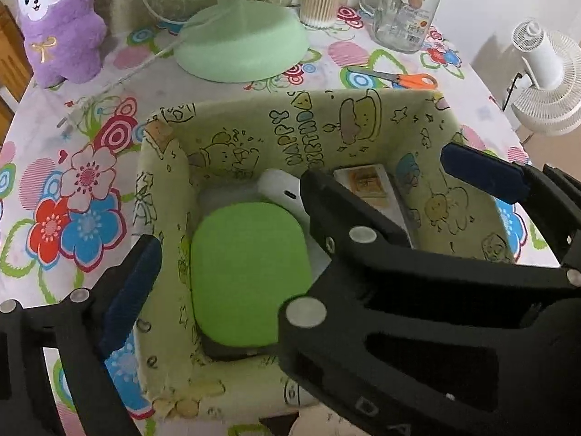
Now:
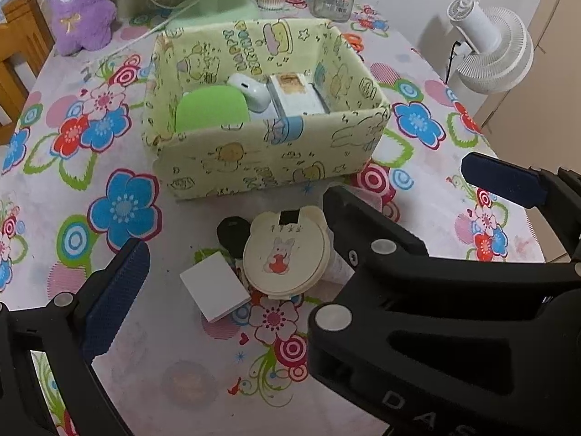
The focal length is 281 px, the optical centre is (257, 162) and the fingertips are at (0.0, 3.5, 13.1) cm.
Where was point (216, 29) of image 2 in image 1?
[254, 106]
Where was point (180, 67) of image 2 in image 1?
[192, 161]
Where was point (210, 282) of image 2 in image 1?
out of view
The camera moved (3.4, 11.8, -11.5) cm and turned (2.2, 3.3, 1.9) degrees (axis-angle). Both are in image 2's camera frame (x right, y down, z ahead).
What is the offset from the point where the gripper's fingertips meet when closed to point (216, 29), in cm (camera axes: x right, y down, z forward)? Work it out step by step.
Same point in image 1: (254, 106)
Lens distortion: too large to triangulate
Depth ≈ 27.4 cm
Right of the camera ≈ -4.4 cm
Down from the camera ≈ -14.2 cm
From the fingertips = (right, down, depth) - fingertips = (-4.4, -14.2, 27.4) - (0.0, 3.5, 13.1) = (-4.4, -17.7, 14.3) cm
Is that point where the fingertips would close? no
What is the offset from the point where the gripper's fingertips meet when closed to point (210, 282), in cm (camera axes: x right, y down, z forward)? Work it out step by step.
Same point in image 1: out of view, so can't triangulate
Depth ≈ 20.3 cm
Right of the camera ≈ -3.7 cm
Down from the camera ≈ 9.3 cm
From the fingertips = (right, down, depth) - fingertips = (-3.7, 9.3, 20.3) - (0.0, 3.5, 13.1) = (-3.7, 5.8, 7.2) cm
Is that point where the fingertips would close? no
